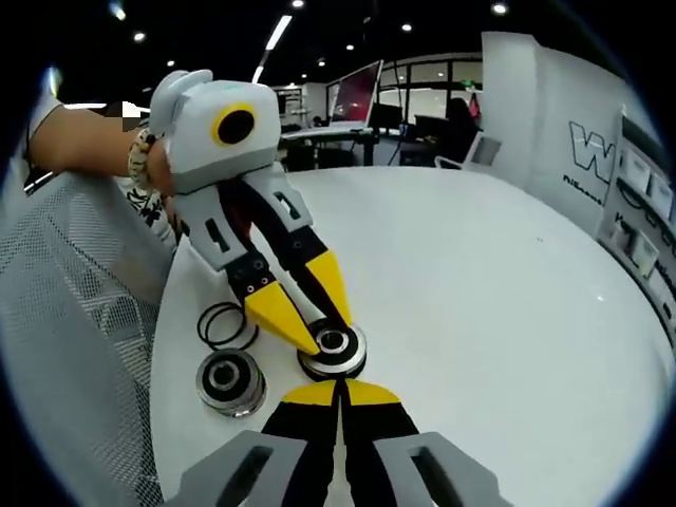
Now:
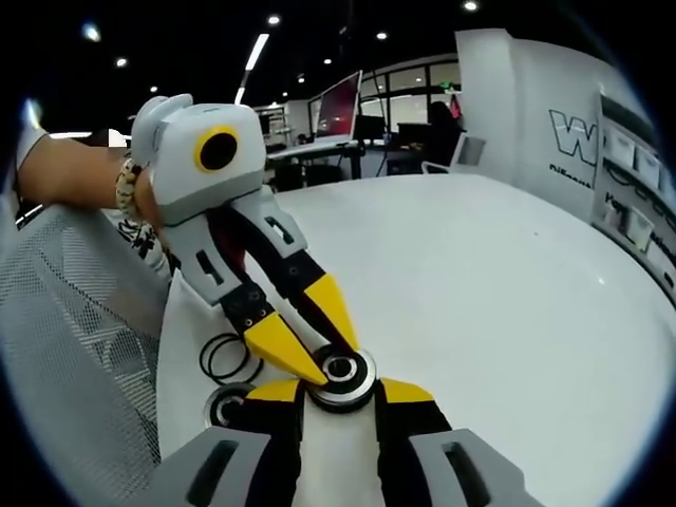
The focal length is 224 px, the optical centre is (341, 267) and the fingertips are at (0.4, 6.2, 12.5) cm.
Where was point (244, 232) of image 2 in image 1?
[253, 205]
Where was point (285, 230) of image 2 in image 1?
[293, 206]
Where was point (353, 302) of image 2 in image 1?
[351, 282]
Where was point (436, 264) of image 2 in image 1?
[437, 256]
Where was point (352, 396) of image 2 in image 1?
[341, 368]
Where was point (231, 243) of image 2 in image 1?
[240, 214]
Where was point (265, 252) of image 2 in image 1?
[272, 226]
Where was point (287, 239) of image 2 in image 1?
[294, 214]
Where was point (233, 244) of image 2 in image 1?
[242, 215]
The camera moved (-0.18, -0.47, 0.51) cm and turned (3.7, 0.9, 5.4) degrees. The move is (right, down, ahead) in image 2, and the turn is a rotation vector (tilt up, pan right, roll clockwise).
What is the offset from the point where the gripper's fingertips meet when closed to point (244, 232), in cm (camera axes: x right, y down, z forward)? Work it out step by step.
Same point in image 1: (253, 205)
Lens distortion: small
Corrected for the turn = (253, 205) rotated by (-3.7, -0.9, -5.4) degrees = (245, 229)
Parallax in y = 229 − 232 = -3 px, too small to triangulate
Depth ≈ 13.1 cm
Right of the camera ≈ -6.1 cm
Down from the camera ≈ -2.2 cm
Offset = (right, down, depth) − fingertips = (-6.1, -2.2, 13.1) − (0.4, 6.2, 12.5) = (-6.5, -8.4, 0.6) cm
Is that point where the fingertips would close? no
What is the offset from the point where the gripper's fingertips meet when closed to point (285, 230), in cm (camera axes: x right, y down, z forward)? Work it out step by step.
Same point in image 1: (293, 206)
Lens distortion: small
Corrected for the turn = (293, 206) rotated by (-3.7, -0.9, -5.4) degrees = (285, 226)
Parallax in y = 226 − 230 = -4 px, too small to triangulate
Depth ≈ 13.3 cm
Right of the camera = (x − centre x) × depth ÷ focal length = (285 − 341) × 13.3 ÷ 224 = -3.3 cm
Down from the camera = (y − centre y) × depth ÷ focal length = (230 − 267) × 13.3 ÷ 224 = -2.2 cm
Offset = (right, down, depth) − fingertips = (-3.3, -2.2, 13.3) − (0.4, 6.2, 12.5) = (-3.7, -8.4, 0.8) cm
Is that point where the fingertips would close? no
